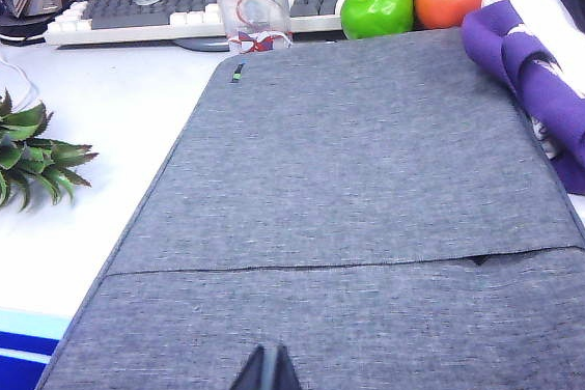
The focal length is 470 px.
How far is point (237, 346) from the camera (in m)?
0.236
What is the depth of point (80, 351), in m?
0.242
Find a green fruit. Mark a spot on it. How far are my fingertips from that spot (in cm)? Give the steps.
Where the fingertips would meet: at (269, 354), depth ≈ 9.6 cm
Green fruit: at (378, 7), depth ≈ 51.0 cm
Ahead = object depth − fingertip depth = 51.0 − 9.6 = 41.4 cm
Right of the fingertips ≈ 7.8 cm
Down from the fingertips ≈ -21.3 cm
Total distance = √(ahead² + right² + down²) = √(41.4² + 7.8² + (-21.3)²) = 47.2 cm
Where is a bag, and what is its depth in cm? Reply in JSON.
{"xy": [360, 193], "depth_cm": 32.0}
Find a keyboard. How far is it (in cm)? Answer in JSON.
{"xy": [185, 7], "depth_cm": 65.8}
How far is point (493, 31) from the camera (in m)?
0.372
